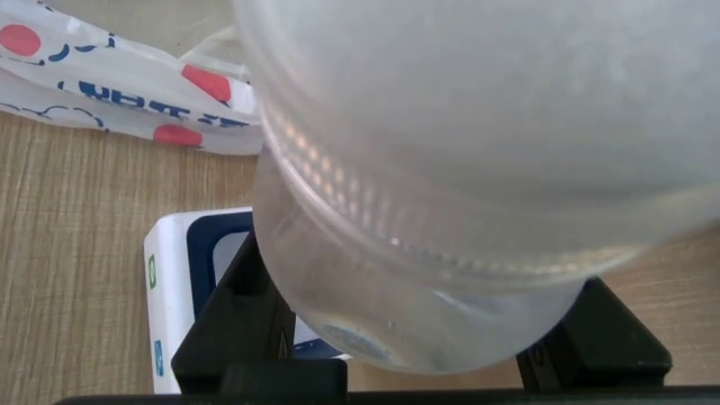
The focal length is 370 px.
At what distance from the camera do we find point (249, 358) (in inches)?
2.65

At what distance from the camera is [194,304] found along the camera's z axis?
17.2 centimetres

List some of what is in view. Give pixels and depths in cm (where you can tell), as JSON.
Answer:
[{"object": "bag", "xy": [124, 78], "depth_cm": 18.3}, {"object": "bottle", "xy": [451, 169]}, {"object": "scanner", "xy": [185, 280], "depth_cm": 17.4}]

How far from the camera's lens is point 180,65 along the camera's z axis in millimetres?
184

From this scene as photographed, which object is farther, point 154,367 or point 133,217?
point 133,217

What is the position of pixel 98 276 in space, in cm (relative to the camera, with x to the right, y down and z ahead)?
(-14.4, 4.1, 20.2)

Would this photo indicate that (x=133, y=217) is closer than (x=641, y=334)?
No

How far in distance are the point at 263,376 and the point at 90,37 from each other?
0.599ft

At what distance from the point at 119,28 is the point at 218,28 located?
0.070 meters

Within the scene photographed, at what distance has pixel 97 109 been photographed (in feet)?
0.662

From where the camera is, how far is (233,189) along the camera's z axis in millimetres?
263

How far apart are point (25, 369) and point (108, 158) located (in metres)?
0.119

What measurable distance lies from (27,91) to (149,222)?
0.292 ft

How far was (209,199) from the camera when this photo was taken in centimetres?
25.1

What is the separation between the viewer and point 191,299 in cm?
17.2

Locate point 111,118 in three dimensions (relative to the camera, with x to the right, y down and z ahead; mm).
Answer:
(-141, -48, 209)

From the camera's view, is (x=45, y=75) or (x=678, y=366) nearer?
(x=45, y=75)

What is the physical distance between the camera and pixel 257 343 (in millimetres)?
70
